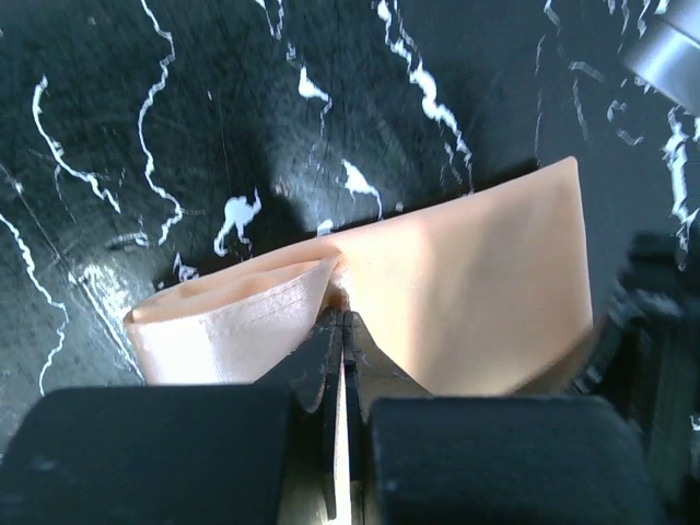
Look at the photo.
I'd like to know which is nearer the camera: the spot at (85, 330) or the spot at (129, 498).
A) the spot at (85, 330)
B) the spot at (129, 498)
B
Which of the spot at (511, 336) and the spot at (358, 30) is the camera farther from?
A) the spot at (358, 30)
B) the spot at (511, 336)
B
Depth to the spot at (464, 77), please.
A) 241mm
B) 150mm
C) 388mm
D) 93mm
B
Report the point-to-point distance between the spot at (124, 30) and the spot at (358, 30).
A) 377mm
B) 122mm
C) 70mm
D) 215mm
C
distance from camera to the spot at (124, 30)?
A) 78mm
B) 33mm
C) 51mm
D) 121mm
D
Estimate the camera's range to the spot at (59, 222).
A) 88mm
B) 61mm
C) 42mm
D) 128mm
D
